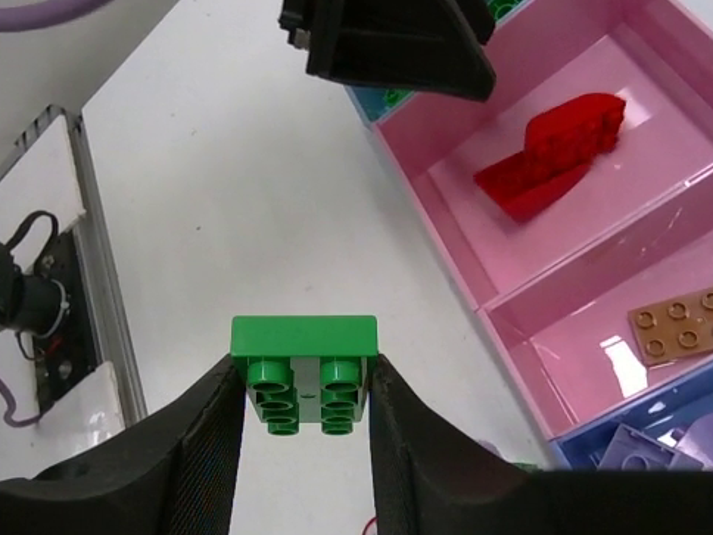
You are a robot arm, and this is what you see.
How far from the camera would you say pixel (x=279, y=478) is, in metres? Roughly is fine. 0.43
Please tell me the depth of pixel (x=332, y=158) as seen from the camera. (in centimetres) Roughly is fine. 50
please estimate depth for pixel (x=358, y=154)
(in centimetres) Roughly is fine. 48
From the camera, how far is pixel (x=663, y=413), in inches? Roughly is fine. 12
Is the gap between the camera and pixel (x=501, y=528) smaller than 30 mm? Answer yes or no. no
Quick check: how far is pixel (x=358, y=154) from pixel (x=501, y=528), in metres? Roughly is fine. 0.45
